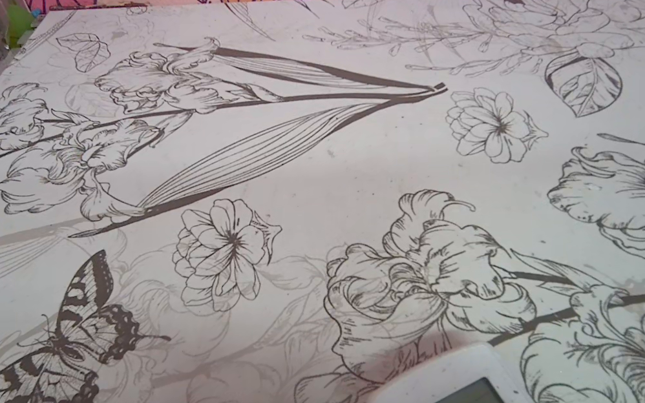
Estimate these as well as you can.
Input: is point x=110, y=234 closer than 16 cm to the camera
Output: no
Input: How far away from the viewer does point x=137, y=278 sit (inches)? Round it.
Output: I'd say 8 in.
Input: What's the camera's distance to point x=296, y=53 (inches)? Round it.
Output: Looks like 13 in.
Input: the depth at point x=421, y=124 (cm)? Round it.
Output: It's 28 cm away.
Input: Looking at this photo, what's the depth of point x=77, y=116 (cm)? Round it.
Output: Depth: 29 cm.
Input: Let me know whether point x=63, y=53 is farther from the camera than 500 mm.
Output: no
